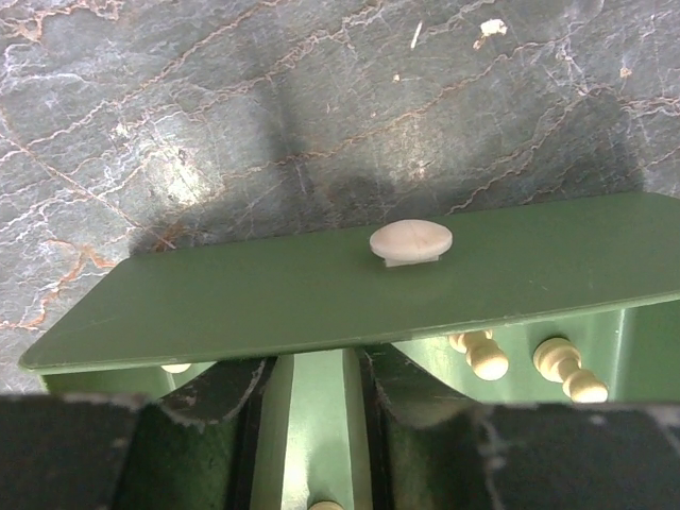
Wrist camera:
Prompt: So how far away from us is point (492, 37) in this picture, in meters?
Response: The depth is 0.141 meters.

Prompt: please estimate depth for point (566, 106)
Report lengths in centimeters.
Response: The depth is 15.0 centimeters.

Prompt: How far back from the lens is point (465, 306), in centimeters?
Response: Approximately 10.1 centimeters.

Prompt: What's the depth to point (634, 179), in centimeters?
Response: Its depth is about 16.1 centimeters.

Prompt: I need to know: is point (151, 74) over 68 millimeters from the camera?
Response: yes

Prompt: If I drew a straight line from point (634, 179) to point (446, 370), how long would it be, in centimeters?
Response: Somewhere around 9.5 centimeters.

